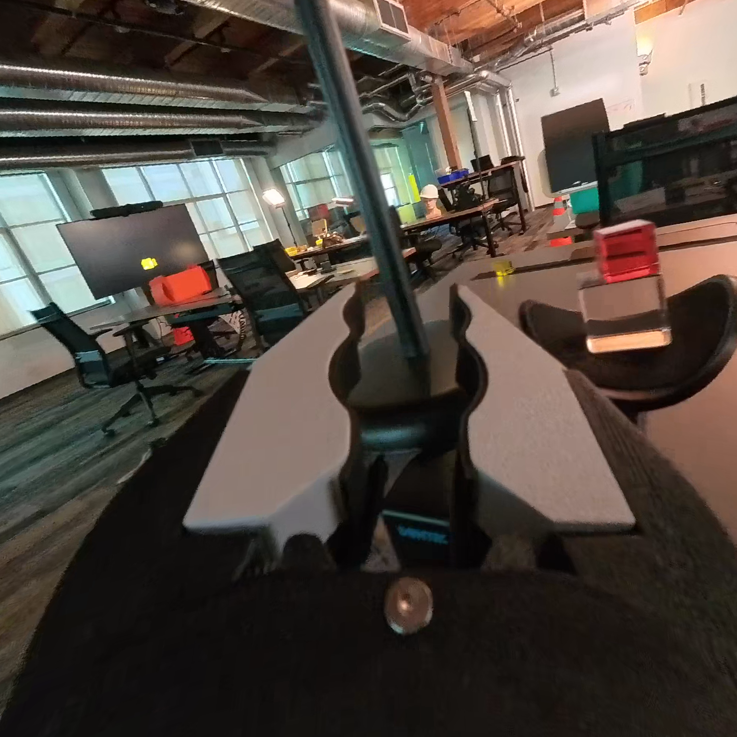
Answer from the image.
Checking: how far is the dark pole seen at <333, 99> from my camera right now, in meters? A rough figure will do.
Depth: 0.33 meters.
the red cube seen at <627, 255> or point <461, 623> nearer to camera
Point <461, 623> is in front.
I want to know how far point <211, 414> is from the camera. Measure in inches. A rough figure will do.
3 inches.
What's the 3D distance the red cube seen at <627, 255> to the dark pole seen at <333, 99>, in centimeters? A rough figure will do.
approx 28 centimeters
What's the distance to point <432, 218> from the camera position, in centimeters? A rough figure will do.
Maybe 460 centimeters.
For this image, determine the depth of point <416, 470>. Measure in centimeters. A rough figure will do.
Roughly 30 centimeters.
